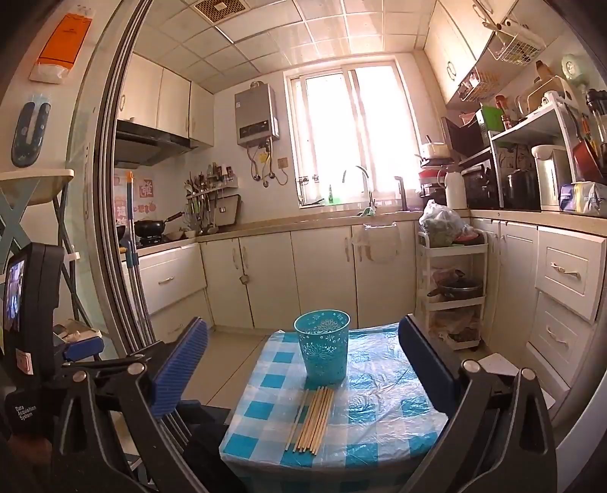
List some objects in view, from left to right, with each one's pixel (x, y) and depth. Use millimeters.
1. black range hood: [136, 145], 1182 mm
2. black frying pan: [143, 228], 1364 mm
3. silver water heater: [256, 121], 1669 mm
4. white rolling cart: [425, 253], 978 mm
5. clear plastic bag: [442, 225], 926 mm
6. clear plastic bag: [453, 321], 1045 mm
7. white thermos: [454, 185], 1141 mm

